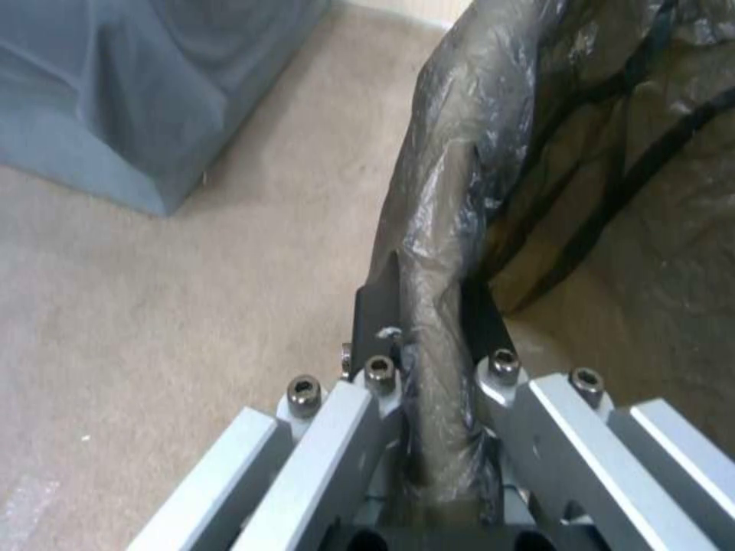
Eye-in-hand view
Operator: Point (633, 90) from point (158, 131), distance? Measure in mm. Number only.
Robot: 550
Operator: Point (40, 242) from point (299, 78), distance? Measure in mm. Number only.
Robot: 582
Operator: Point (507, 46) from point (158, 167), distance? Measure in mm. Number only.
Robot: 560
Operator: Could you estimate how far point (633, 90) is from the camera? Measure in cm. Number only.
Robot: 18.6
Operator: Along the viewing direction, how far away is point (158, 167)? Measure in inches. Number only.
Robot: 21.7
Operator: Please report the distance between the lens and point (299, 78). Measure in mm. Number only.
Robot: 917
